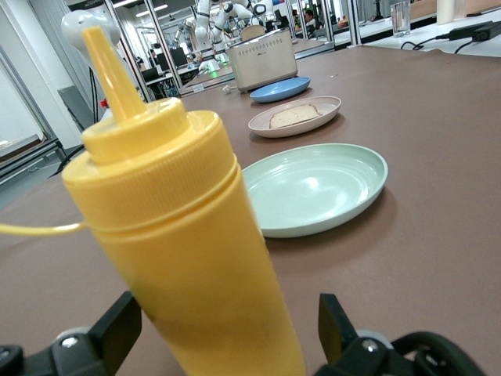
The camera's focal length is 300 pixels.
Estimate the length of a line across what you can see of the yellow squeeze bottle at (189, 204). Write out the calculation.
Actual size ~ 5.5 cm
Edge pixels: (98, 241), (243, 183)
Size in the image = sqrt((243 - 98)**2 + (241 - 183)**2) = 156 px
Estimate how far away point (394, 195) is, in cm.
32.0
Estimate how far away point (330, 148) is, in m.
0.42
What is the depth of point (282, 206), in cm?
35.8
